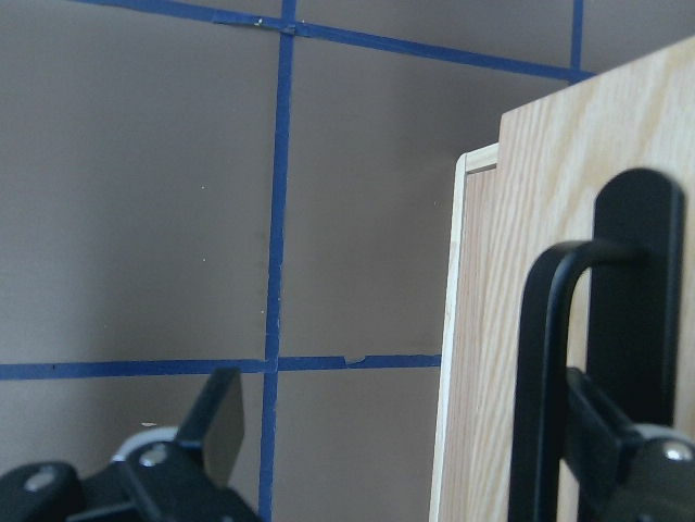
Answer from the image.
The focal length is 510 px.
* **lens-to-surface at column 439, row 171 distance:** 0.390 m
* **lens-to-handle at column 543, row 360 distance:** 0.135 m
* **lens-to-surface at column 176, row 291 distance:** 0.342 m
